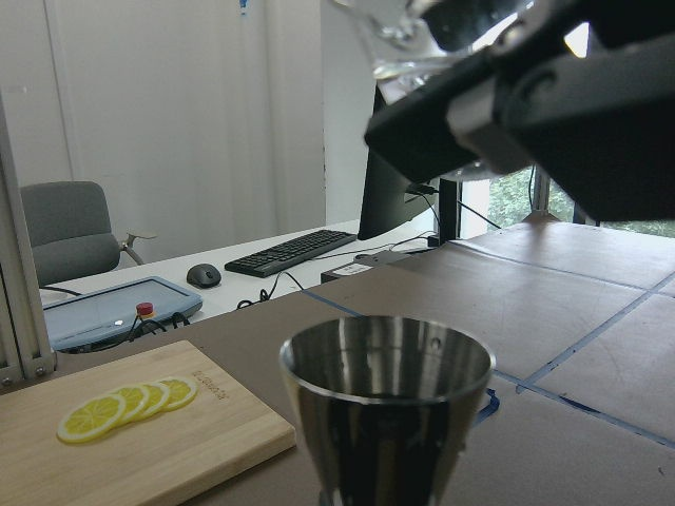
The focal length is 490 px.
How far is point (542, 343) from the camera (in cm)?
61.5
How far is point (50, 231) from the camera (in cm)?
207.0
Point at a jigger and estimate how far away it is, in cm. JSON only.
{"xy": [385, 389], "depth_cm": 19.1}
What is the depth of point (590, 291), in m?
0.786
